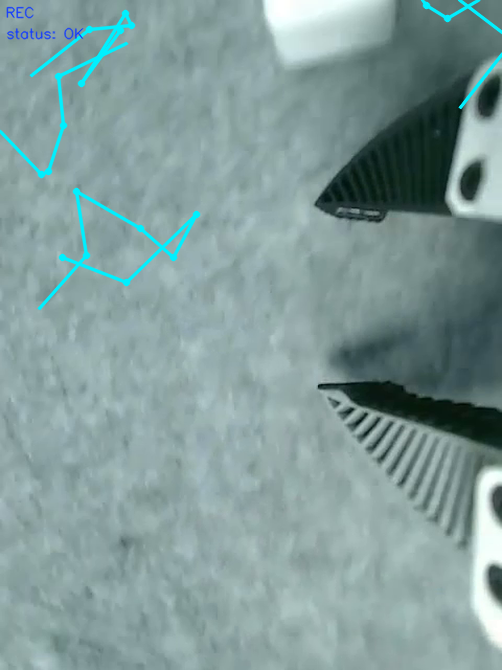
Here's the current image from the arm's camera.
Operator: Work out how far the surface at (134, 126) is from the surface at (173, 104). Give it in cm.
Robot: 1.2 centimetres
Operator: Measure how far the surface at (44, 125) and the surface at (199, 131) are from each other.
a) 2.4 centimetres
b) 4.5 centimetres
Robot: b)
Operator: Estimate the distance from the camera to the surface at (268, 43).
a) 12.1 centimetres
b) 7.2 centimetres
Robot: a)
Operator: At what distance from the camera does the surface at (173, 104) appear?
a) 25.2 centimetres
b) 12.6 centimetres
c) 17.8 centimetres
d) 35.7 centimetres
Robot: b)
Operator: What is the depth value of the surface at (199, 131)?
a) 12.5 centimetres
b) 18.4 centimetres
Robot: a)
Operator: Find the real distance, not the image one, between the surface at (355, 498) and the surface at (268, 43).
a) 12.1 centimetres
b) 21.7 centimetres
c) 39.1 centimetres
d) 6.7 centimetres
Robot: a)
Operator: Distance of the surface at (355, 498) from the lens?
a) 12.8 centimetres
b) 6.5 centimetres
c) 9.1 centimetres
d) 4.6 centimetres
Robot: a)
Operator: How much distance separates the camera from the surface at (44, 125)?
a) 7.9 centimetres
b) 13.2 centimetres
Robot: b)
